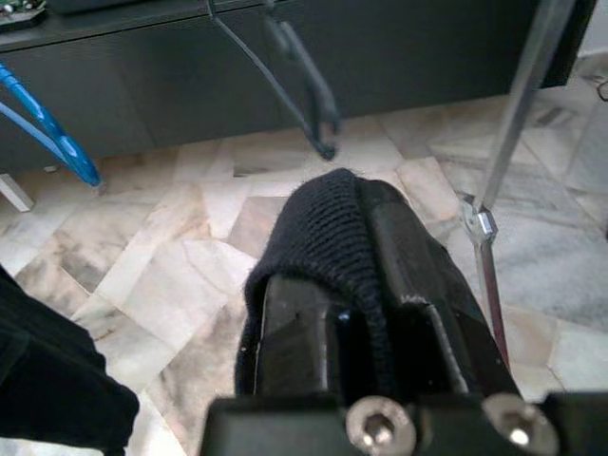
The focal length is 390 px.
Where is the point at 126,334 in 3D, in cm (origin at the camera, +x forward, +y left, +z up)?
(94.1, 44.0, -27.7)

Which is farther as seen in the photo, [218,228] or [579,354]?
[218,228]

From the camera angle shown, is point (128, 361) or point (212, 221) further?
point (212, 221)

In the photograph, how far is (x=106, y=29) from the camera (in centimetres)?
87.8

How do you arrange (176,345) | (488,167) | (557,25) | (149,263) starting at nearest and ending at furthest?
(557,25)
(488,167)
(176,345)
(149,263)

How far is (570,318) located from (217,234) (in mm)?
908

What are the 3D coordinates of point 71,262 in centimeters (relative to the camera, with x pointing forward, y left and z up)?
(114.4, 70.1, -12.0)

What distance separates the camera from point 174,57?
93.2cm

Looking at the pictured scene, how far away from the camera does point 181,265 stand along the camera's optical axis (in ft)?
3.52

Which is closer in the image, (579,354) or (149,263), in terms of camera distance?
(579,354)

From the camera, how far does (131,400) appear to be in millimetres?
714

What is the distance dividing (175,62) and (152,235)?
519 mm

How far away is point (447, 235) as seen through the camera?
1.01m

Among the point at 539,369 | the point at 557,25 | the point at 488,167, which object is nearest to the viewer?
the point at 557,25

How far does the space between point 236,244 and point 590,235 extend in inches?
36.17

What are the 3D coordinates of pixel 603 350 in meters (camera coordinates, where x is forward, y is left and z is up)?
(0.760, -0.595, -0.254)

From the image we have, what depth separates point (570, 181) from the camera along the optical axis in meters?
1.07

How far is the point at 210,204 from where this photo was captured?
1.24 meters

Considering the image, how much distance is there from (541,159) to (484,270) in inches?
28.55

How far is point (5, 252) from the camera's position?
1.22m

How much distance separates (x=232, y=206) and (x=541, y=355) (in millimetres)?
897

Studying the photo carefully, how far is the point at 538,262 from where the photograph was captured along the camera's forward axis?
0.91 metres

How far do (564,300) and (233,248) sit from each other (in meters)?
0.82
